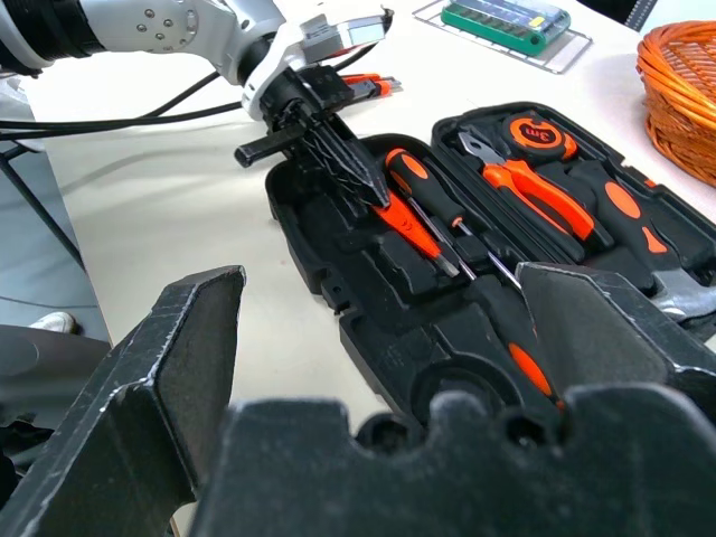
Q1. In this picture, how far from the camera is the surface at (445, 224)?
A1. 30.8 cm

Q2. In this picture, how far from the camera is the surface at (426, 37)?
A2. 54.7 cm

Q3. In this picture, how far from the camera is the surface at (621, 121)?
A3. 45.6 cm

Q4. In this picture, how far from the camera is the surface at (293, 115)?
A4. 28.9 cm

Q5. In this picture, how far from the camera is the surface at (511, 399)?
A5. 22.6 cm

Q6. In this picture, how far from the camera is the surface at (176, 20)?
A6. 27.0 cm

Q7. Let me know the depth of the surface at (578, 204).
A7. 32.3 cm

